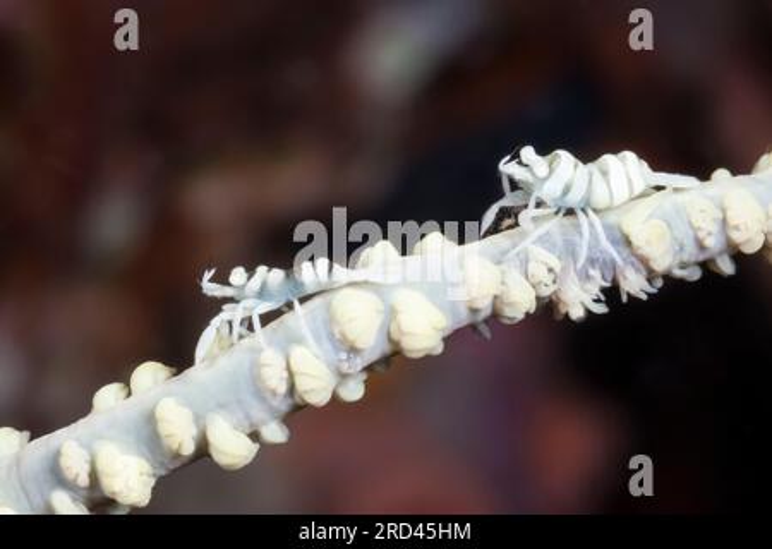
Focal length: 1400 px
From the viewpoint of this photo, the white shrimp at (575, 191) is 0.093 meters away.
From the viewpoint of this photo, the white coral polyp at (416, 325) is 0.087 meters away.
From the viewpoint of this photo, the spot at pixel (400, 273) is 0.090 meters away.
From the viewpoint of this photo, the spot at pixel (247, 385) is 0.090 meters away.
From the viewpoint of this photo, the spot at pixel (577, 295) is 0.094 meters away.
From the viewpoint of this photo, the spot at pixel (193, 438) is 0.090 meters away.
